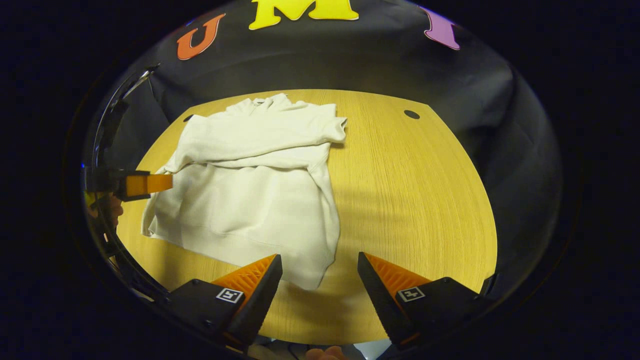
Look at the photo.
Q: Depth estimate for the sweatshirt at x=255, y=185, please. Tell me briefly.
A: In this image, the depth of the sweatshirt at x=255, y=185 is roughly 244 mm.
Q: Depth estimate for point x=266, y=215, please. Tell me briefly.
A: In this image, the depth of point x=266, y=215 is roughly 223 mm.
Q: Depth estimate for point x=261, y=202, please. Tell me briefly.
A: In this image, the depth of point x=261, y=202 is roughly 233 mm.
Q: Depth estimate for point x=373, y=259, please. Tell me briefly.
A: In this image, the depth of point x=373, y=259 is roughly 127 mm.
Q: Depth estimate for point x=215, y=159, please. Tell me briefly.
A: In this image, the depth of point x=215, y=159 is roughly 267 mm.
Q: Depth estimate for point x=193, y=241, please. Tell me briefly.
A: In this image, the depth of point x=193, y=241 is roughly 183 mm.
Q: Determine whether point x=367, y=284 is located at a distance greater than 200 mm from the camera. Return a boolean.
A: false
